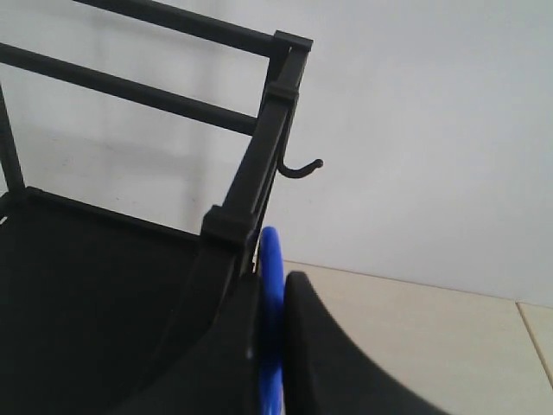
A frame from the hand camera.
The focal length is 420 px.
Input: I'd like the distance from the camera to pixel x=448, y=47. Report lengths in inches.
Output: 15.9 inches
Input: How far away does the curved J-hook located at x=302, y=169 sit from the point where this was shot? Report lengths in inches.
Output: 9.2 inches
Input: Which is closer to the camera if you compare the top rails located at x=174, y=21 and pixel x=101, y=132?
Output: the top rails located at x=174, y=21
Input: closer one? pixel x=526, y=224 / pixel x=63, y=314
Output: pixel x=63, y=314
